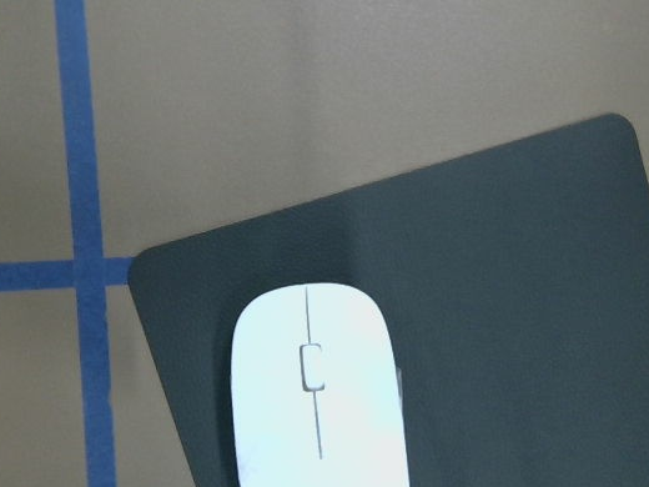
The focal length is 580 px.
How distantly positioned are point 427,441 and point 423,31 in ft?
0.532

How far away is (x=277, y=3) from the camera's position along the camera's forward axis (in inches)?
8.55

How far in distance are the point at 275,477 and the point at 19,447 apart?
3.68 inches

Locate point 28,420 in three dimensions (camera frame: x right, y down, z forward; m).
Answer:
(-0.107, 0.064, 0.211)

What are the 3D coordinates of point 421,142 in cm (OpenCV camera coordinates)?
(3.8, -4.0, 22.7)

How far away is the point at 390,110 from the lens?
0.737 feet

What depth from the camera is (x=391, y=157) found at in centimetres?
22.6

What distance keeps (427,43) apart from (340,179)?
2.51 inches

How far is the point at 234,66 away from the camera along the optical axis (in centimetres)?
21.6

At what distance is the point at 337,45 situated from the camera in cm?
22.1

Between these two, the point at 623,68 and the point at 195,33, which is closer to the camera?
the point at 195,33

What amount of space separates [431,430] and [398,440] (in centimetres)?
3.0

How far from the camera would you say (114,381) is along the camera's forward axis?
0.704ft

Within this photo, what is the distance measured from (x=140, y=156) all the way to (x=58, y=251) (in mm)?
45

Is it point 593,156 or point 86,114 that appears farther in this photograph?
point 593,156

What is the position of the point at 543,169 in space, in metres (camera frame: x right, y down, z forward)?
(0.089, -0.030, 0.234)

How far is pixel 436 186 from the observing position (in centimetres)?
22.8

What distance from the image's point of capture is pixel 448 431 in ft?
0.763

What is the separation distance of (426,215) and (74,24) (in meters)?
0.147

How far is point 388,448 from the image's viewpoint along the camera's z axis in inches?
8.12

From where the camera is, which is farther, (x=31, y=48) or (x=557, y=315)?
(x=557, y=315)
